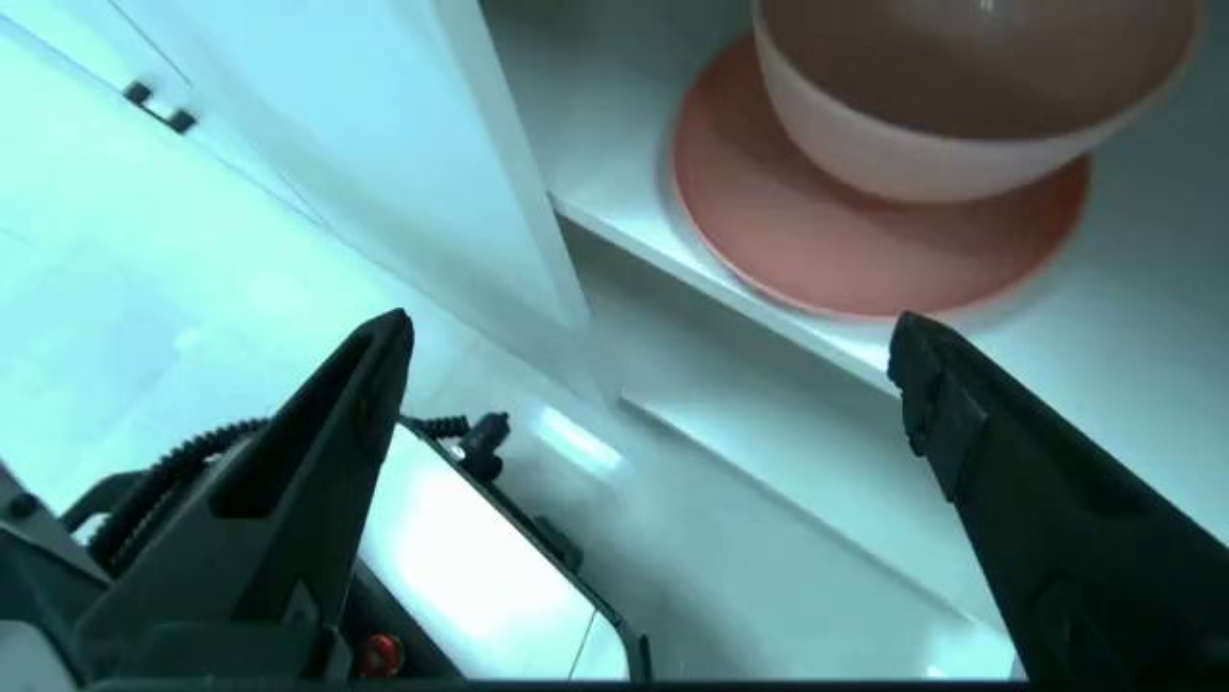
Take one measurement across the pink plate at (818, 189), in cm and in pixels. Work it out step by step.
Actual size ~ 15.1 cm
Edge pixels: (675, 139), (1039, 267)
Size in the image = sqrt((1039 - 675)**2 + (267 - 139)**2) = 386 px
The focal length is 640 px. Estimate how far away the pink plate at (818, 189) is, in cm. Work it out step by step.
Depth = focal length * actual size / size in the image = 640 * 15.1 / 386 = 25.0 cm
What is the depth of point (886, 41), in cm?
27.3
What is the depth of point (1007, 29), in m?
0.25
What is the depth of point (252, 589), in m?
0.07
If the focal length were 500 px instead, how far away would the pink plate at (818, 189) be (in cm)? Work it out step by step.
Depth = focal length * actual size / size in the image = 500 * 15.1 / 386 = 19.6 cm
